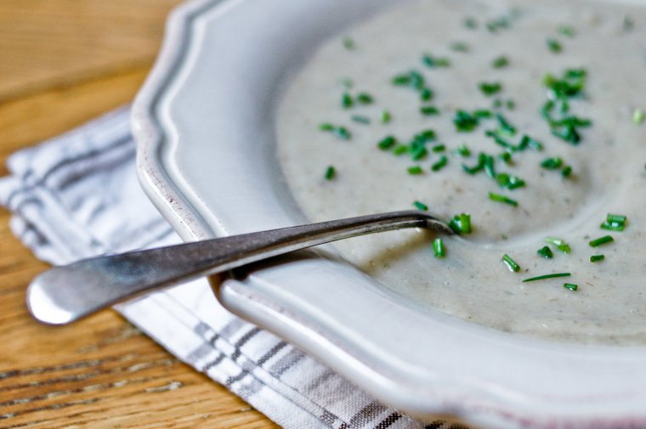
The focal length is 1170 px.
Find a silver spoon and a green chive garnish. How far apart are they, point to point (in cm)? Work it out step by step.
Silver spoon: pixel (189, 262), depth ≈ 32.7 cm
Green chive garnish: pixel (546, 277), depth ≈ 37.0 cm
Offset across the image ≈ 10.9 cm
Depth offset = 37.0 - 32.7 = 4.3 cm
Distance = √(offset across the image² + depth offset²) = √(10.9² + 4.3²) = 11.7 cm
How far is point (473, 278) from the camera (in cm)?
37.5
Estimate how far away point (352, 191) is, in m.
0.416
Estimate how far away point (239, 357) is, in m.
0.386
